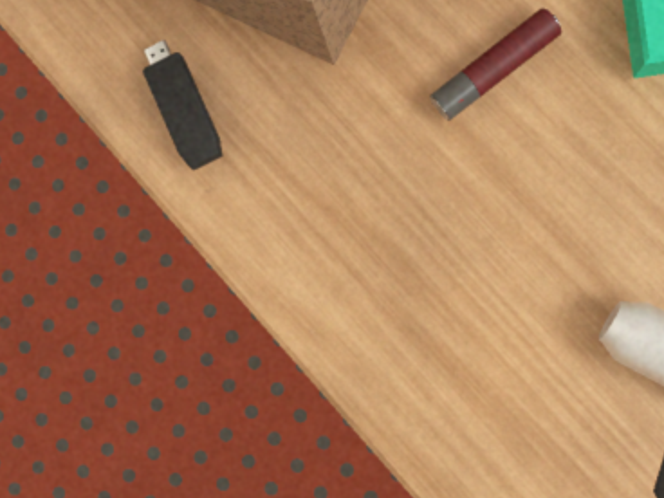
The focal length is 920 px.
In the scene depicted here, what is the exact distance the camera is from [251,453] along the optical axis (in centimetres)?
111.4

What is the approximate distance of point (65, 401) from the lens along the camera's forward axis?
1145mm

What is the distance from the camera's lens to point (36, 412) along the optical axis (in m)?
1.148

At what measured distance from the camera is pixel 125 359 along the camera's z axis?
114.2 centimetres

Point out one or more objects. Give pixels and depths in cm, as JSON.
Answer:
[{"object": "plug", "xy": [181, 107], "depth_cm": 30.7}, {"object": "battery", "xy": [497, 64], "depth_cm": 29.5}]

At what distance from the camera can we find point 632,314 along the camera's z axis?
27.7 cm

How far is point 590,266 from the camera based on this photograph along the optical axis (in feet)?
0.973

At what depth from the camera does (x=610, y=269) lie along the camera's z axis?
0.970 ft
